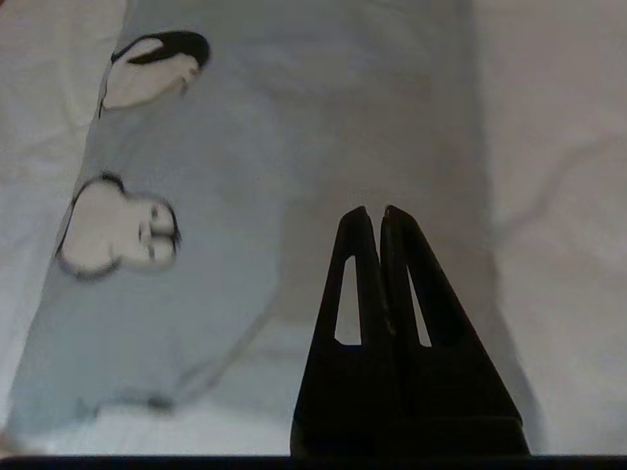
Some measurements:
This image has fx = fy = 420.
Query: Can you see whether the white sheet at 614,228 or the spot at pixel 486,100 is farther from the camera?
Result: the spot at pixel 486,100
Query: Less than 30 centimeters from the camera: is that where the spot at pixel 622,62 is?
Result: nope
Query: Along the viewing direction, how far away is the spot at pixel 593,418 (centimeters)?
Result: ~30 centimeters
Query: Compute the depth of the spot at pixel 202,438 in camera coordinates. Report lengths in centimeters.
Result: ~35 centimeters
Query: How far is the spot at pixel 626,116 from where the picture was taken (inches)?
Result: ~15 inches
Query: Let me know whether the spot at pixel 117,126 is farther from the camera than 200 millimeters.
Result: yep
